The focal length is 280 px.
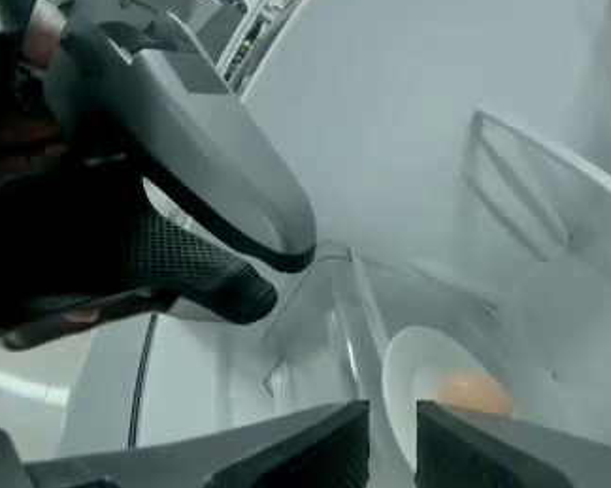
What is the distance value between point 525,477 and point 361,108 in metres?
0.214

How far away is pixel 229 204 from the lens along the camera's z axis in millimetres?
84

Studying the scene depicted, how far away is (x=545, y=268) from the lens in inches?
12.16

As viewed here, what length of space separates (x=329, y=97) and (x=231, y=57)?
2.746 ft

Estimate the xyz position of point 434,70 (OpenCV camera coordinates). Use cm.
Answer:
(8.3, -12.6, 17.4)

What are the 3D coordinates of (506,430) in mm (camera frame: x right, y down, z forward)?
(57, 57, 60)

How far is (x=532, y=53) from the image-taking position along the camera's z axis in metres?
0.156

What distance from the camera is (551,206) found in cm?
24.5

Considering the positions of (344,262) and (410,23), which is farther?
(344,262)

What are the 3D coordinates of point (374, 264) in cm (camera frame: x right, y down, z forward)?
(6.8, 2.0, 28.0)

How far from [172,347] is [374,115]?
0.268 meters

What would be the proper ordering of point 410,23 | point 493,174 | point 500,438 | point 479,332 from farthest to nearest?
point 479,332 > point 493,174 > point 410,23 > point 500,438

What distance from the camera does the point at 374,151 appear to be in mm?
212

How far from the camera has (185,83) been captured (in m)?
0.082

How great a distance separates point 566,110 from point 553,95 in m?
0.026

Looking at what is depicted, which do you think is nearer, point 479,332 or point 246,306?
point 246,306

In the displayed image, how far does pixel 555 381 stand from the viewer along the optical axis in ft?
0.814

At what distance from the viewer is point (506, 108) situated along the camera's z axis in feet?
0.614

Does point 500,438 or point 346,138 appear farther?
point 346,138

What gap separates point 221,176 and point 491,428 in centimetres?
10.8

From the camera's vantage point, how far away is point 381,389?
0.160 meters

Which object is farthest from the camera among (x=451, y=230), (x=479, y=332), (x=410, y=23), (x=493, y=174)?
(x=479, y=332)

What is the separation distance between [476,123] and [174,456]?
0.265 m
